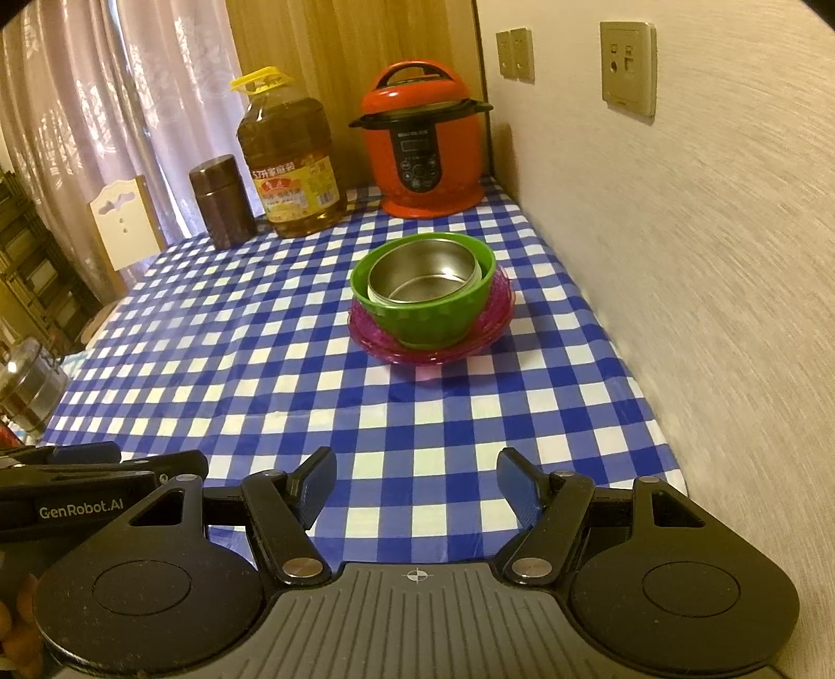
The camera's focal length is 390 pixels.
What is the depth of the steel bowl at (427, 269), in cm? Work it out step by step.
True span ≈ 11.5 cm
Edges: (368, 278), (478, 263)
Span in pixels = √((478 − 368)² + (278 − 263)²) = 111 px
Distance from the camera = focal length × true span / span in pixels = 390 × 11.5 / 111 = 40.4 cm
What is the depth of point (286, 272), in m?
0.626
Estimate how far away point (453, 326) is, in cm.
36.8
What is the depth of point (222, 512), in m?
0.081
